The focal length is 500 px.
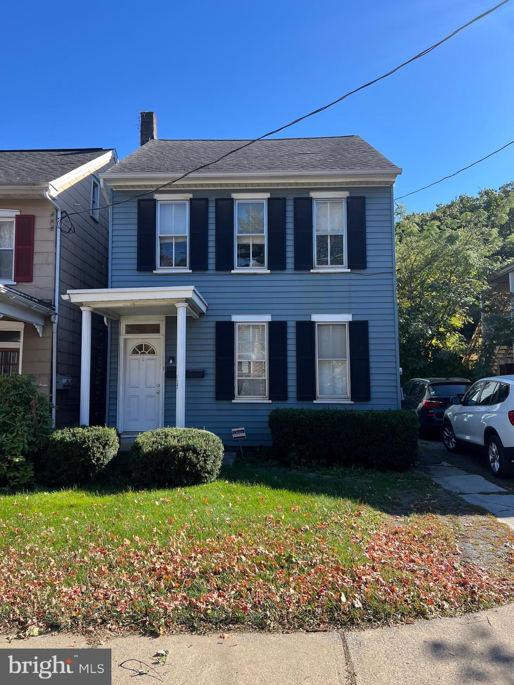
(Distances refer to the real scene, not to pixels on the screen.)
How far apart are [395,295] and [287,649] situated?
9050 millimetres

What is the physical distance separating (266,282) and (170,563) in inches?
300

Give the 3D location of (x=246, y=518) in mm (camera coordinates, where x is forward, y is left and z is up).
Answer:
(5867, 117, -2062)

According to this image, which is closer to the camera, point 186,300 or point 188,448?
point 188,448

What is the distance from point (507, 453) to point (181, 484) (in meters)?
5.16

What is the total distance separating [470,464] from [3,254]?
10.7 m

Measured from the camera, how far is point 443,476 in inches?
344

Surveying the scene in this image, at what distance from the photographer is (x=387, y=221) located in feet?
37.5

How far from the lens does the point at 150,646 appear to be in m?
3.47

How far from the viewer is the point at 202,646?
11.3 ft

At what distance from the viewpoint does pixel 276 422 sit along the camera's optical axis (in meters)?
9.93

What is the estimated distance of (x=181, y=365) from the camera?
9.61 m

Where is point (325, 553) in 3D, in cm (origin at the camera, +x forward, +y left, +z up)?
(477, -65, -201)

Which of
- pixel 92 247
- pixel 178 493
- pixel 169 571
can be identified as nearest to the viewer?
pixel 169 571

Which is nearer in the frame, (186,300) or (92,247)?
(186,300)

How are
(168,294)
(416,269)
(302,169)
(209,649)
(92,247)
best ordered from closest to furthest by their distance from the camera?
1. (209,649)
2. (168,294)
3. (302,169)
4. (92,247)
5. (416,269)

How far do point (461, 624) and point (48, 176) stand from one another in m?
11.1

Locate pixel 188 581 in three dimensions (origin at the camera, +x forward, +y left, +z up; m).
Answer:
(4.27, 0.59, -2.03)

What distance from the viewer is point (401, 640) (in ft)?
11.5

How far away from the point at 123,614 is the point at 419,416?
1005 centimetres

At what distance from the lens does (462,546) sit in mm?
5270

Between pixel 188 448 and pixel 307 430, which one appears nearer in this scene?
pixel 188 448

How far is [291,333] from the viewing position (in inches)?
442
